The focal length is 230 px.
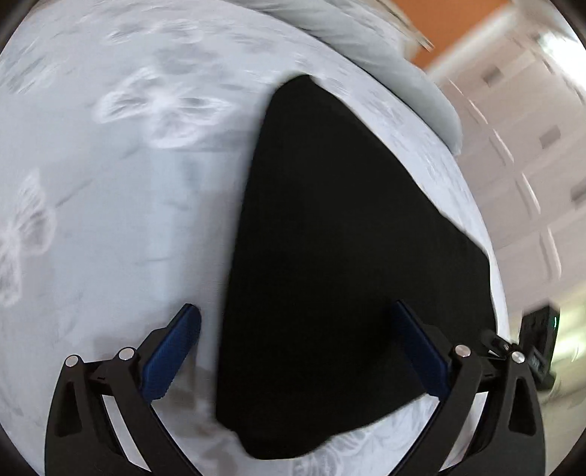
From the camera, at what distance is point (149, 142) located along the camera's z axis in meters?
0.128

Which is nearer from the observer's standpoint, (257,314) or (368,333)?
(257,314)

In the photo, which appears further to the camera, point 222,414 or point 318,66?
point 318,66

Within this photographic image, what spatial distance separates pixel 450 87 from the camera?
145.6 centimetres

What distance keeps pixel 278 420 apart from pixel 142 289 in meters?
0.099

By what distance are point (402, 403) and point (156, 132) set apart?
10.83 inches

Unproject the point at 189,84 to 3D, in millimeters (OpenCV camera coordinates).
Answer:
(-99, -146, 169)

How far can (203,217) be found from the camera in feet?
0.430

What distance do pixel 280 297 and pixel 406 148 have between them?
0.424 meters

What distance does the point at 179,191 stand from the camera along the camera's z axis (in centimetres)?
12.9

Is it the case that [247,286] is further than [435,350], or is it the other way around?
[247,286]

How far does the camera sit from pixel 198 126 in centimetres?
15.5

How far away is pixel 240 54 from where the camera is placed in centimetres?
24.1

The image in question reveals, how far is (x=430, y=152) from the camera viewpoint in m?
0.548

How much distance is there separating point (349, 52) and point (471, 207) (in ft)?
2.160

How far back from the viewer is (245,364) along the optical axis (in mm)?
104

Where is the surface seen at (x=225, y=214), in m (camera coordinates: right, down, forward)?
(-0.042, -0.014, 0.140)

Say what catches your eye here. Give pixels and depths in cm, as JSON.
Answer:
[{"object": "bed", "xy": [107, 217], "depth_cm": 9.8}]
